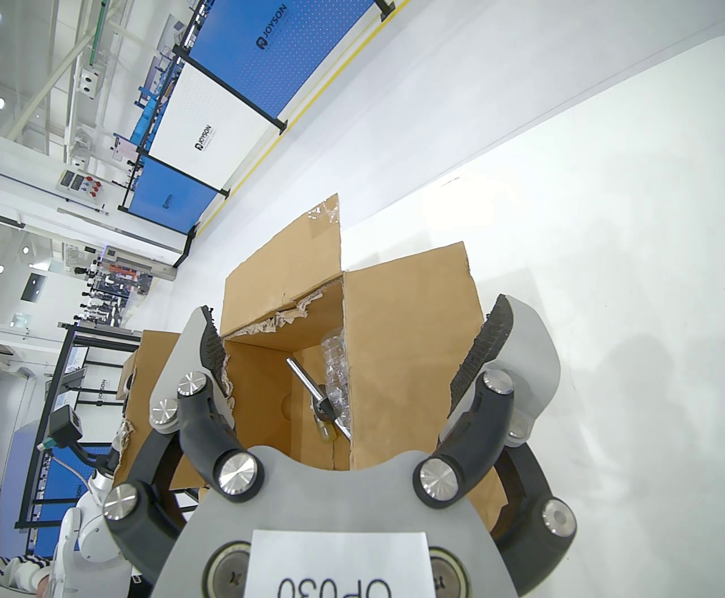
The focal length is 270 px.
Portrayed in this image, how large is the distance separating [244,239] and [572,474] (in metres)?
2.897

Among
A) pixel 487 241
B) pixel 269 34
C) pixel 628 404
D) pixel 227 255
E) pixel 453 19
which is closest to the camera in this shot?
pixel 628 404

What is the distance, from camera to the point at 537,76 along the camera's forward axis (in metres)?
1.017

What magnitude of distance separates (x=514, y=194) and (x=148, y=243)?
5.108m

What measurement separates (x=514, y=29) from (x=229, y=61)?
236.3 cm

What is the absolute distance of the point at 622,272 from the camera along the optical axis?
243mm

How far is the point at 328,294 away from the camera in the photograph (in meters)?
0.323

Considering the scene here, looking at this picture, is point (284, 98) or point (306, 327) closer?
point (306, 327)

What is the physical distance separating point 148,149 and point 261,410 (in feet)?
13.261

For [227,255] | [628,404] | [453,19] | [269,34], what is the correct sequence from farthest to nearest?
1. [227,255]
2. [269,34]
3. [453,19]
4. [628,404]

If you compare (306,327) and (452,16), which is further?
(452,16)

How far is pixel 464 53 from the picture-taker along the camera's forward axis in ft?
4.388

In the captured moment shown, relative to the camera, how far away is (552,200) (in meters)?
0.305

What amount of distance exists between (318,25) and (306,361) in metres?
2.820

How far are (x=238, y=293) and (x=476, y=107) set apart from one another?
1382 mm

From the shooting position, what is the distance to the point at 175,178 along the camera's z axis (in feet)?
11.629

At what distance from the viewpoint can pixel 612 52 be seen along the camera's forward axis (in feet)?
2.704

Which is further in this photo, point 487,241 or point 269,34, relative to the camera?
point 269,34

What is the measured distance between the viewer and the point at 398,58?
1.755 m

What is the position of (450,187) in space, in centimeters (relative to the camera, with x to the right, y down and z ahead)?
(16.0, -16.1, 41.6)

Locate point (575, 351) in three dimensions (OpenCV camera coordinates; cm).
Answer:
(22.9, 6.1, 25.6)

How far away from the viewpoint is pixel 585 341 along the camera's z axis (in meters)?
0.252

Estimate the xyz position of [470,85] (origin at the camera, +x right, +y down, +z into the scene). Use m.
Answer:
(0.606, -1.011, 1.257)
